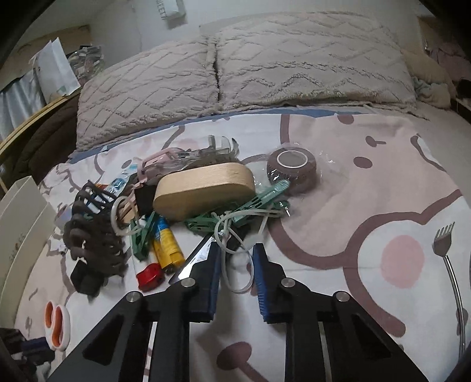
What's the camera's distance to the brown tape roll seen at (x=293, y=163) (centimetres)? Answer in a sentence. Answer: The depth is 15 centimeters.
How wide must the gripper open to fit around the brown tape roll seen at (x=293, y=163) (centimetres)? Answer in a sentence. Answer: I'd put it at 4 centimeters.
